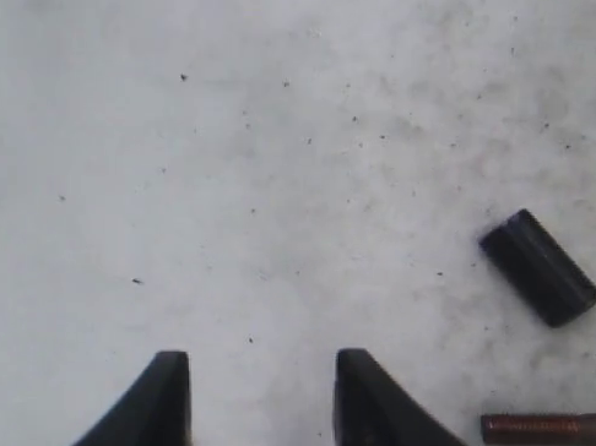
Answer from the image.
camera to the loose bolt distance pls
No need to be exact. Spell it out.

seven inches

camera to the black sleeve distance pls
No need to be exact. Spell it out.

seven inches

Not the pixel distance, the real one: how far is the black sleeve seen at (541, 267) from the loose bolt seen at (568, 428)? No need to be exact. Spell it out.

two inches

